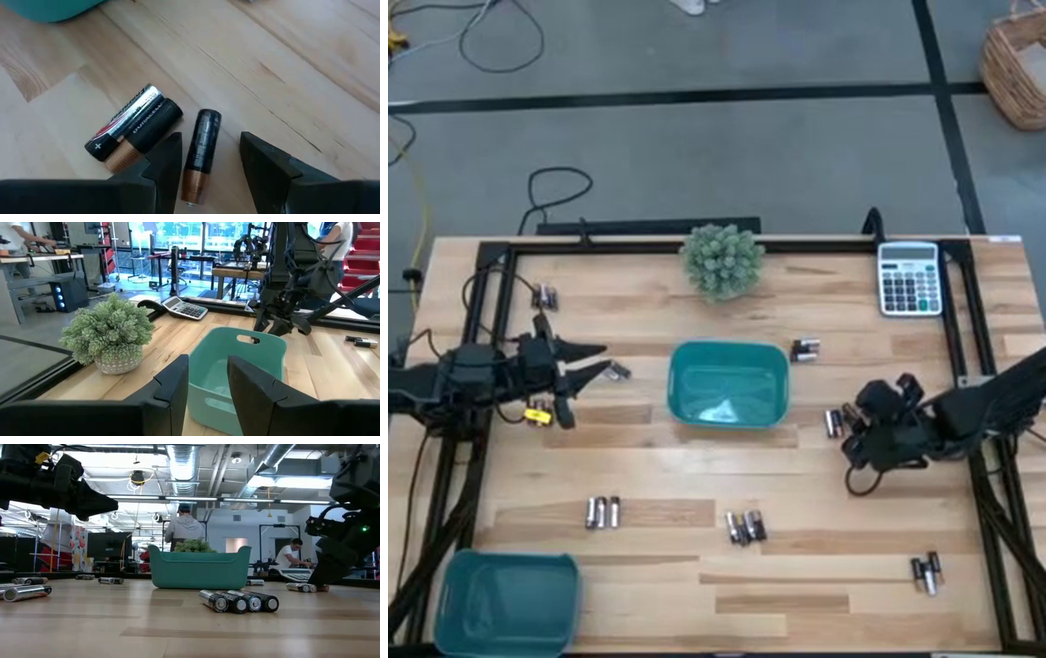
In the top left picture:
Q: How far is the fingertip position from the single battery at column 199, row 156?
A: 1.3 cm
